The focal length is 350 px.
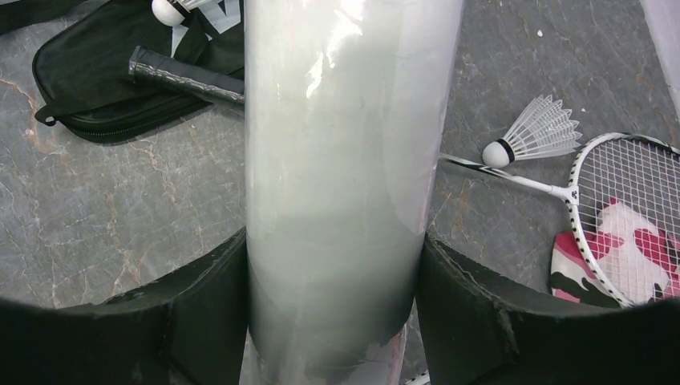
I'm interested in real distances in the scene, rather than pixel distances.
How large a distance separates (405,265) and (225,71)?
0.274 metres

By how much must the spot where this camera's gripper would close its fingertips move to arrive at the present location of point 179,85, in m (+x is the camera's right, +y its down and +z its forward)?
(-0.130, -0.106, 0.135)

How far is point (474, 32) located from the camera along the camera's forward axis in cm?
36.9

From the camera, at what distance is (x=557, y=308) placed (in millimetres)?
63

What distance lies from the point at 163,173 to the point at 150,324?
0.880ft

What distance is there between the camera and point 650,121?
396mm

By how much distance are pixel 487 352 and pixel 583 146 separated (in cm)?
39.5

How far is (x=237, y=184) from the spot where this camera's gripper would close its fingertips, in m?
0.183

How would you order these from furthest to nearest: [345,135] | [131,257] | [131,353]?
[131,257] > [345,135] > [131,353]

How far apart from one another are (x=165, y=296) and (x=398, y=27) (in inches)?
3.17

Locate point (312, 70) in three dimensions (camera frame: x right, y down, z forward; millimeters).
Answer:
(-6, -30, 84)

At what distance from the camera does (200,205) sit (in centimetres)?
30.0

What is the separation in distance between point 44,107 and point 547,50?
0.482 meters

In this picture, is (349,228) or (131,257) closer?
(349,228)

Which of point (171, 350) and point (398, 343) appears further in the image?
point (398, 343)

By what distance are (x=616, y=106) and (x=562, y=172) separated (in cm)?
11.0

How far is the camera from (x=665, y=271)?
338 mm

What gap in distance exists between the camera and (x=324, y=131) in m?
0.088

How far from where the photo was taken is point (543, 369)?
0.186 feet

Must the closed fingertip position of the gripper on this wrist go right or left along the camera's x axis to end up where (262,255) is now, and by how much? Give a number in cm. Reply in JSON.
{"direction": "left", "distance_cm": 2.2}

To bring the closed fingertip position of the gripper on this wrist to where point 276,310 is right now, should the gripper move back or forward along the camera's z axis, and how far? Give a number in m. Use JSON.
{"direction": "back", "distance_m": 0.042}

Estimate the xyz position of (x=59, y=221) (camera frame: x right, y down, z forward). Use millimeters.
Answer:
(-227, 23, 280)

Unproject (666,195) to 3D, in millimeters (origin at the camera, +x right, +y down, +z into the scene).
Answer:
(361, 2, 378)

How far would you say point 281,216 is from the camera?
0.098m

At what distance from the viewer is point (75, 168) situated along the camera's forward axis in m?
0.287

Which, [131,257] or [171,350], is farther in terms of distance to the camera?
[131,257]

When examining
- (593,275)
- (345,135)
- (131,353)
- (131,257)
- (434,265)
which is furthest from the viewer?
(593,275)
